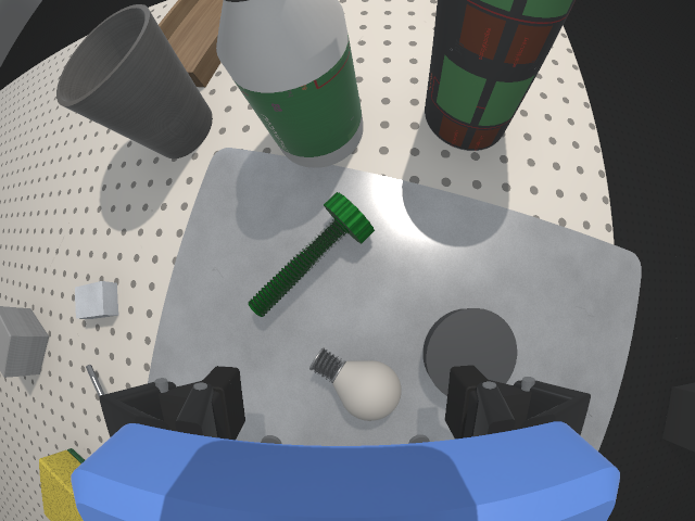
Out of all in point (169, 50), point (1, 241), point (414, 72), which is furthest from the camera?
point (1, 241)

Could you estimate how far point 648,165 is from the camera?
916mm

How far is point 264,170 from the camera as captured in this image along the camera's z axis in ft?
0.660

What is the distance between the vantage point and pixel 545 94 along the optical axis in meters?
0.187

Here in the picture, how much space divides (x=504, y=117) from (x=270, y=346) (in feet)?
0.585

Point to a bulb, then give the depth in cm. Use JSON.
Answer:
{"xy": [361, 385], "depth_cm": 14.6}

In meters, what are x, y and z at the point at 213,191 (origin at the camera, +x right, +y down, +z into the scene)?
(-0.088, -0.045, 0.204)

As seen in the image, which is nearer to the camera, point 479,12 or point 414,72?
point 479,12

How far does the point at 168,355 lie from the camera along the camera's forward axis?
0.627ft

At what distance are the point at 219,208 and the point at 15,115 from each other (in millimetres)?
454

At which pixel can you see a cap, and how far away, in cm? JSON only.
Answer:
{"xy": [469, 346], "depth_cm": 15.3}

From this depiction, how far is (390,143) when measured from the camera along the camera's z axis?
0.637ft

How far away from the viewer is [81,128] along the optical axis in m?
0.241

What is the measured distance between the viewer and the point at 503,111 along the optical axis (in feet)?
0.459

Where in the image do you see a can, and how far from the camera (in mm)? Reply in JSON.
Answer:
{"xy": [487, 65], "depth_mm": 110}

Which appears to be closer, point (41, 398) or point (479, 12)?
point (479, 12)

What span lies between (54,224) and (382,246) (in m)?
0.299

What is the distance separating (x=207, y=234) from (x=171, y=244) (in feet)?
0.101

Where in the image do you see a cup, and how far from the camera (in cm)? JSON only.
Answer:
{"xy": [137, 86], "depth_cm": 13.1}

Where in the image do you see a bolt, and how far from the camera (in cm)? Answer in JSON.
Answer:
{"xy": [314, 251], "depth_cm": 16.9}

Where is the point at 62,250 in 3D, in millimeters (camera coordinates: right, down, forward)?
(-253, -9, 220)

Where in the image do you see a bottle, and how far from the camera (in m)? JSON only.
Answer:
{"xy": [295, 74], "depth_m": 0.112}

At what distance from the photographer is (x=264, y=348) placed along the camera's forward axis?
18.4cm
